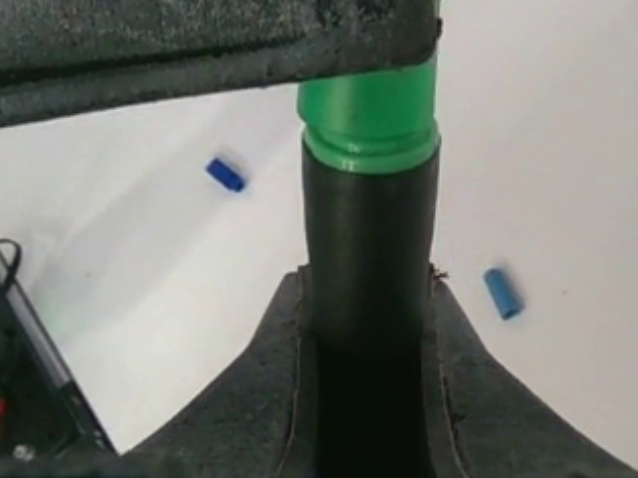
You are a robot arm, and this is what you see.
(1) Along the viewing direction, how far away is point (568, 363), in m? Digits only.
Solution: 0.491
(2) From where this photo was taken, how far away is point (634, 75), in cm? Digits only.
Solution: 54.3
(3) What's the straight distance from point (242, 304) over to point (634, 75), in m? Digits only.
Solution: 0.301
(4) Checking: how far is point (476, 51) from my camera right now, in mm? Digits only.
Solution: 605
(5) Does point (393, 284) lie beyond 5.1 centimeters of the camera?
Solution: Yes.
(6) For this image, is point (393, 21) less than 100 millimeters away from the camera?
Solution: Yes.
